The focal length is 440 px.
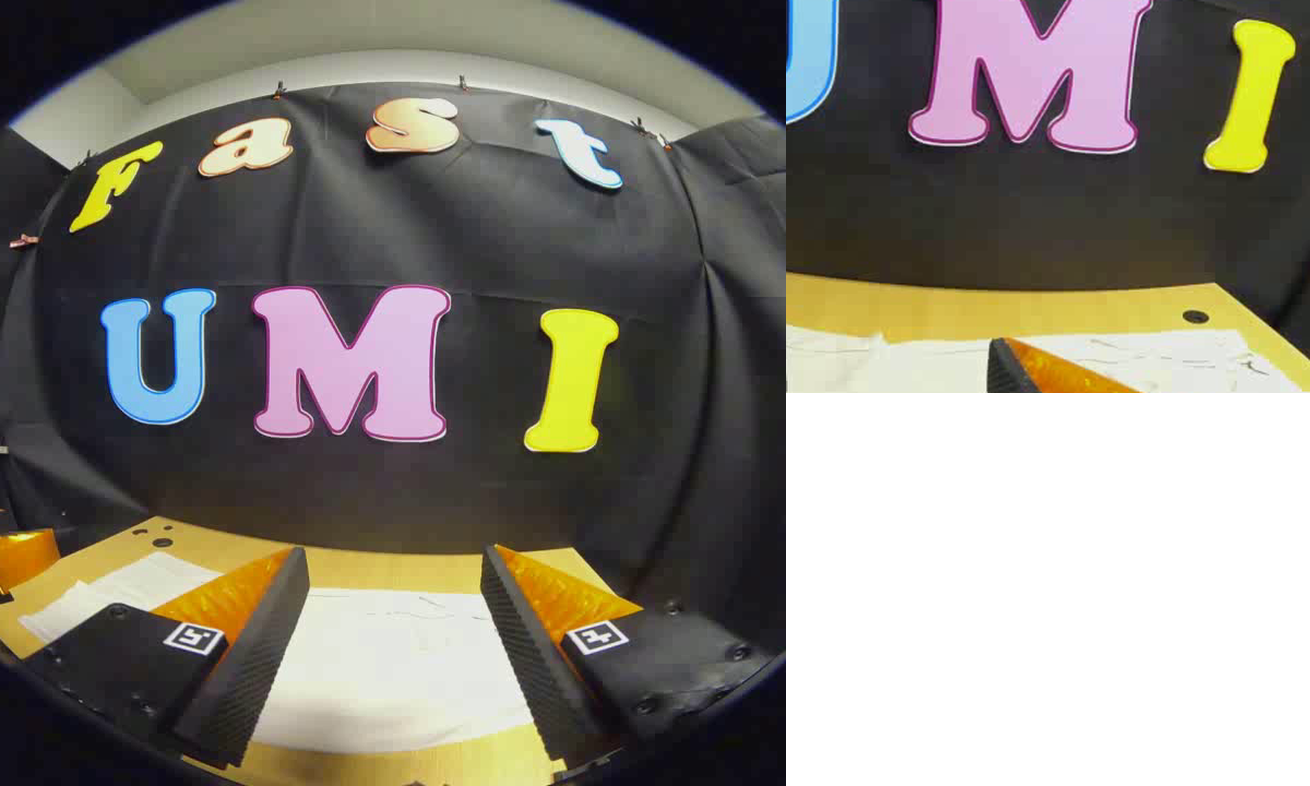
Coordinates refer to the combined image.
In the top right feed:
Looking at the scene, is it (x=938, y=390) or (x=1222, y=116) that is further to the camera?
(x=1222, y=116)

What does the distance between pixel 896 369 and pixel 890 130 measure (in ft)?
1.265

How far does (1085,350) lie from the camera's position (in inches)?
25.05

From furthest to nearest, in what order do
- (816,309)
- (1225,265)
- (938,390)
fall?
(1225,265) > (816,309) > (938,390)

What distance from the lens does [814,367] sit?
47.0 centimetres

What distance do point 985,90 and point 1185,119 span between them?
0.326 metres

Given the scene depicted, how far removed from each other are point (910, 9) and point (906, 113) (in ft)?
0.560

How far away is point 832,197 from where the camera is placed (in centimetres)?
61.4

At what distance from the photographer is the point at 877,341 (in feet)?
1.822

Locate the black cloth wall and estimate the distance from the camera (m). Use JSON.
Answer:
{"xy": [890, 197], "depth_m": 0.637}

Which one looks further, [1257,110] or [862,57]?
[1257,110]

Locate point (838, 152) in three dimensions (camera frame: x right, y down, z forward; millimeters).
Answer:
(-308, -72, 582)

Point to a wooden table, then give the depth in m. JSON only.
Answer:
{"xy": [919, 308], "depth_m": 0.684}

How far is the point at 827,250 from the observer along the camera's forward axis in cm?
65.7

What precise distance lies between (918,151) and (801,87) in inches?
7.97

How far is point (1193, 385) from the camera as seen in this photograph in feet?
1.852

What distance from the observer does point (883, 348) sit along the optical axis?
0.546 metres

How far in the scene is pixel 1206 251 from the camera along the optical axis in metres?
0.827

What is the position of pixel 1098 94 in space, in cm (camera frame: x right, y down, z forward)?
(8.1, -16.8, 63.3)
